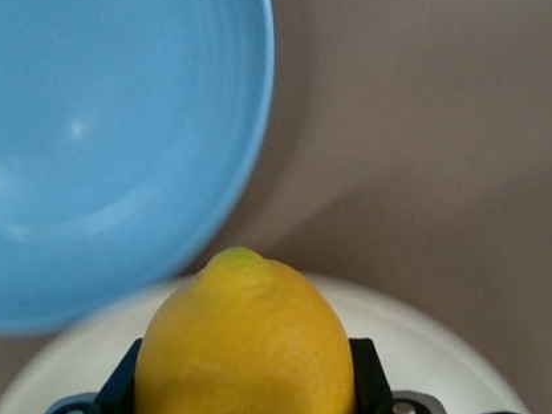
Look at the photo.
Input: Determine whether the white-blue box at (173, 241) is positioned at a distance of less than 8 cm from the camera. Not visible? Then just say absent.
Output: absent
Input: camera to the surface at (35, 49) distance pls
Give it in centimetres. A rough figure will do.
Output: 19
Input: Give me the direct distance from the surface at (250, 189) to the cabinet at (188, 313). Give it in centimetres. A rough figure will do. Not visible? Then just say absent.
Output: absent
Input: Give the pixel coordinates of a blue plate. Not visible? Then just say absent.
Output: (45, 73)
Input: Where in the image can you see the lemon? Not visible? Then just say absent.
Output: (244, 374)
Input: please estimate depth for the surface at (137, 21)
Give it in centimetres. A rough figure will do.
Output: 18
